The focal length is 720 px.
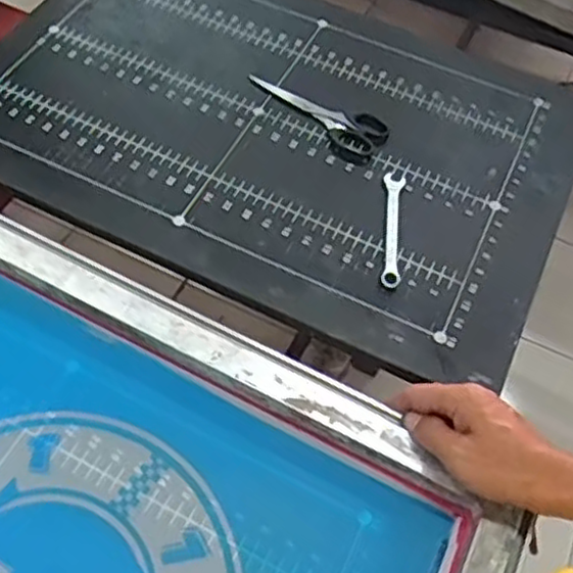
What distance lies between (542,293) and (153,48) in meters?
1.324

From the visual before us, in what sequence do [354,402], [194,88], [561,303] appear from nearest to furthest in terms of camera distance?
[354,402], [194,88], [561,303]

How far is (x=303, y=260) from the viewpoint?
0.645m

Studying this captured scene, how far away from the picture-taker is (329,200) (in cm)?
68.4

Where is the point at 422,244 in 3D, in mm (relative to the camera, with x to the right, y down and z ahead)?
(123, -38, 661)

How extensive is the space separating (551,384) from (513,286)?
1034mm

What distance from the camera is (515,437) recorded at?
474 millimetres

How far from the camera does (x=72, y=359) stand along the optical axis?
57.4cm

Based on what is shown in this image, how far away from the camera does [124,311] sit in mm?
565

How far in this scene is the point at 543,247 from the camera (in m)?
0.684

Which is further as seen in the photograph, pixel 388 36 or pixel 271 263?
pixel 388 36

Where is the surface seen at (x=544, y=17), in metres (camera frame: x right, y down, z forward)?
(0.296, -0.308, 0.837)

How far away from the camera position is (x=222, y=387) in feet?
1.834

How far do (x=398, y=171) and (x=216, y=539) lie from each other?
1.261 feet

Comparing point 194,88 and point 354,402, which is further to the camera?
point 194,88

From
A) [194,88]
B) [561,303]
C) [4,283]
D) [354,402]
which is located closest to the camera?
[354,402]

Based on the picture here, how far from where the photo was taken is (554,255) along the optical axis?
71.94 inches

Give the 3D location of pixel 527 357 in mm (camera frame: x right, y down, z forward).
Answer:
(528, 156, 1617)

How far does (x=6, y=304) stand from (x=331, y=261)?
27.9 cm

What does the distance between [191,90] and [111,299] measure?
0.927ft

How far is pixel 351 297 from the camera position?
62.6cm

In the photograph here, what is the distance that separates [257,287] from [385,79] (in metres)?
0.309

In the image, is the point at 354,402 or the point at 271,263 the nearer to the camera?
the point at 354,402
